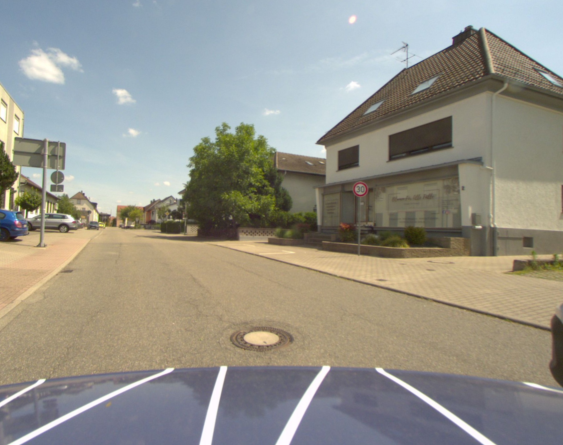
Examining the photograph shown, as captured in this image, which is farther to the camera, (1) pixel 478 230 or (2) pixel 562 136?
(2) pixel 562 136

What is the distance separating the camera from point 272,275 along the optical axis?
889 cm

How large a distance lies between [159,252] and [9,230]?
260 inches

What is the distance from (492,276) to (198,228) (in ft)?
107

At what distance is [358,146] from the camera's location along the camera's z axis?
67.7 feet

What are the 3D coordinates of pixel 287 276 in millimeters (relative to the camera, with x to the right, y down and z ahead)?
(72, 1534, 8902)

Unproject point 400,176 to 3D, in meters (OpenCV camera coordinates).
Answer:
(5.77, -2.37, 16.85)

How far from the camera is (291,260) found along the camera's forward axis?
39.4 feet

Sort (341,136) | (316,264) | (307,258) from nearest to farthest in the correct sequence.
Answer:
(316,264) < (307,258) < (341,136)

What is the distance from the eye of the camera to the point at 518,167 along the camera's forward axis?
15.7 m

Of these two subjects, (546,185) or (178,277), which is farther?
(546,185)

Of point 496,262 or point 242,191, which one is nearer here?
point 496,262

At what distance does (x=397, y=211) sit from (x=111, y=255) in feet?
46.9

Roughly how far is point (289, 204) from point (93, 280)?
2116cm

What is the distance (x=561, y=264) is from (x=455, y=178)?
5.61m

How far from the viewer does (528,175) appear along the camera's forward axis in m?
16.1

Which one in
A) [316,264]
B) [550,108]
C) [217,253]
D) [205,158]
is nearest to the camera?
[316,264]

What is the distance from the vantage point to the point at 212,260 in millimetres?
11665

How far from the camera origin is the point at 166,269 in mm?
9167

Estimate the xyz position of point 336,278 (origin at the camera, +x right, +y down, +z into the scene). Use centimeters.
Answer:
(137, 150, 868)

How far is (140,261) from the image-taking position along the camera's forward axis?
10.5 meters

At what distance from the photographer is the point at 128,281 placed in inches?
288

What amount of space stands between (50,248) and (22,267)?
5.09m
